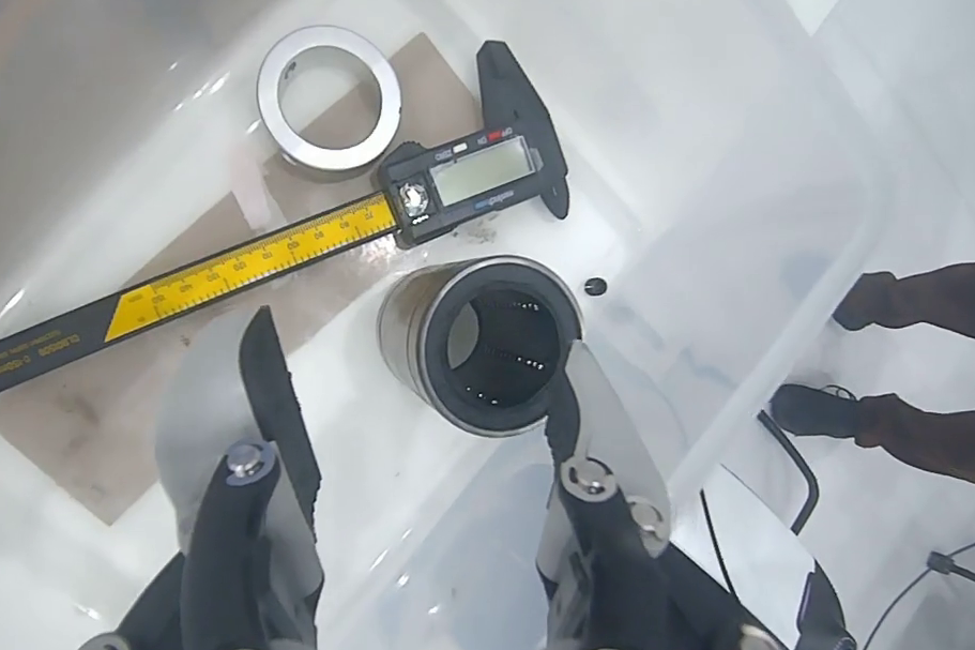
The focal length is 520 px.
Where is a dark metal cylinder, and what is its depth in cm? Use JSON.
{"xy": [514, 343], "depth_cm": 17.0}
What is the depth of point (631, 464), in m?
0.098
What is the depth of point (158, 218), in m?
0.182
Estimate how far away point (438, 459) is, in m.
0.217
